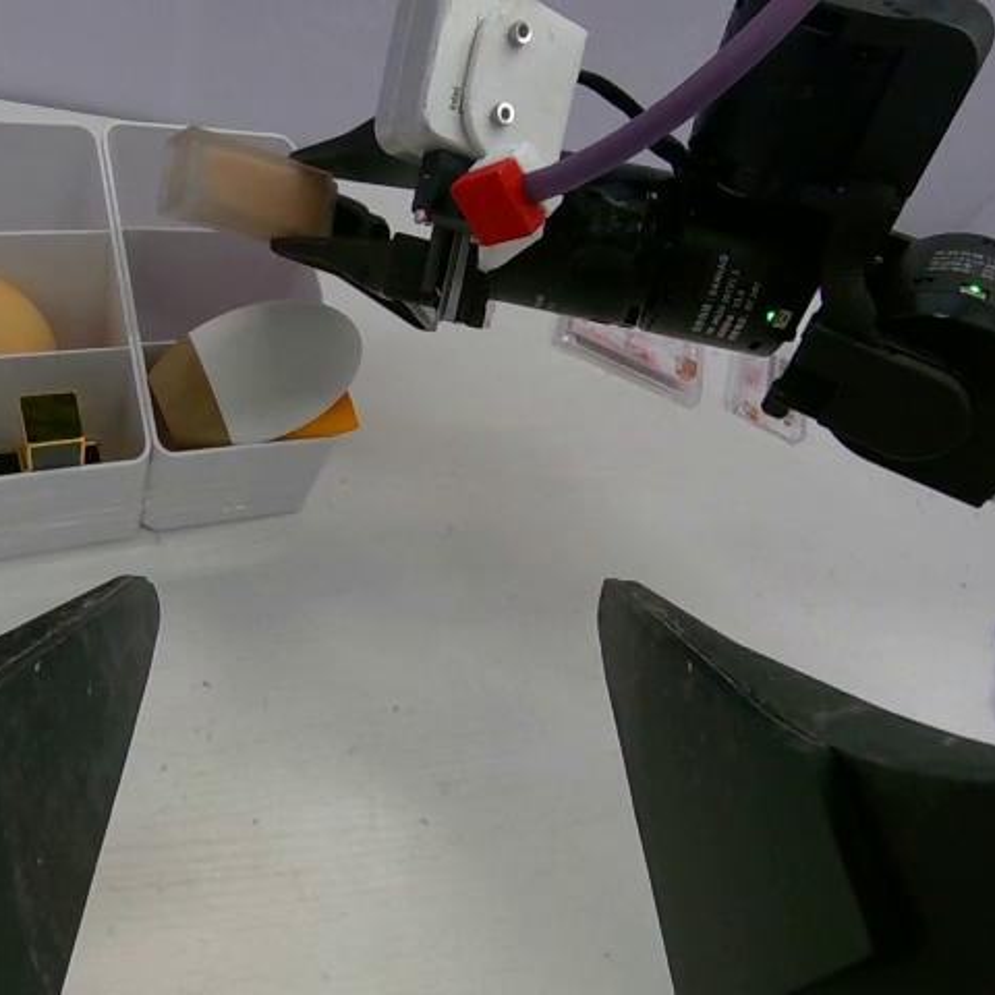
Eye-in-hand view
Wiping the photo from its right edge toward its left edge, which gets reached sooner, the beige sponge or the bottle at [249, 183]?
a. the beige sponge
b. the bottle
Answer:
b
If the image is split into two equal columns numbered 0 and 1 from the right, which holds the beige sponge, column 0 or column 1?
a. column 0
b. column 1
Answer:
b
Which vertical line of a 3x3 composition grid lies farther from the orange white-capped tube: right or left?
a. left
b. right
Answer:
b
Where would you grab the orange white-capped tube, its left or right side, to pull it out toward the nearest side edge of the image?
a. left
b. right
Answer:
a
